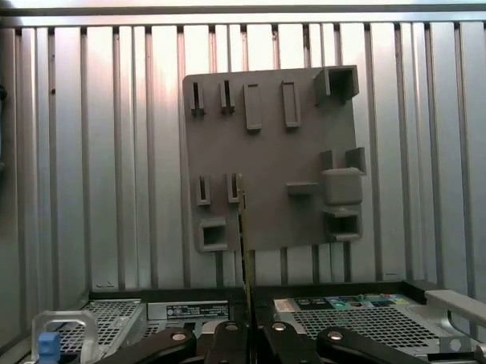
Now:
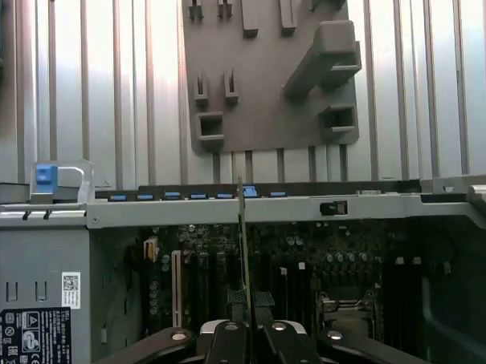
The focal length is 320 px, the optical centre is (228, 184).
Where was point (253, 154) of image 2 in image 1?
[256, 252]
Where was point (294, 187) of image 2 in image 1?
[297, 290]
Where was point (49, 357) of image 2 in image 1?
out of view
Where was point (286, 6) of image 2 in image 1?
[290, 103]
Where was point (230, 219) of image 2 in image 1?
out of view
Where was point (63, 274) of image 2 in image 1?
out of view
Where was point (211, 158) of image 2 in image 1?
[214, 256]
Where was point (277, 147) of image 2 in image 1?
[280, 246]
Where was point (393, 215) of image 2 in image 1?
out of view
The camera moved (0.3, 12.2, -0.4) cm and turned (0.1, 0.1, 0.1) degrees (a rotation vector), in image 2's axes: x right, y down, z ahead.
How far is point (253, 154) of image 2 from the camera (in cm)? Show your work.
In image 1: (256, 252)
Lens distortion: small
Corrected for the turn = (256, 252) rotated by (-0.1, -0.1, -0.1) degrees = (256, 253)
Parallax in y = 253 − 154 = 99 px
Pixels from centre = 253 − 184 = 69 px
Depth = (focal length × move down − pixels from centre × move ahead) / parallax = (320 × 12.2 − 69 × (-0.4)) / 99 = (3904 − (-27.6)) / 99 = 3931.6 / 99 = 39.7 cm
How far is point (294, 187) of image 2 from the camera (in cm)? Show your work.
In image 1: (297, 290)
Lens distortion: small
Corrected for the turn = (297, 290) rotated by (-0.1, -0.1, -0.1) degrees = (297, 290)
Parallax in y = 290 − 187 = 103 px
Pixels from centre = 290 − 184 = 106 px
Depth = (focal length × move down − pixels from centre × move ahead) / parallax = (320 × 12.2 − 106 × (-0.4)) / 103 = (3904 − (-42.4)) / 103 = 3946.4 / 103 = 38.3 cm
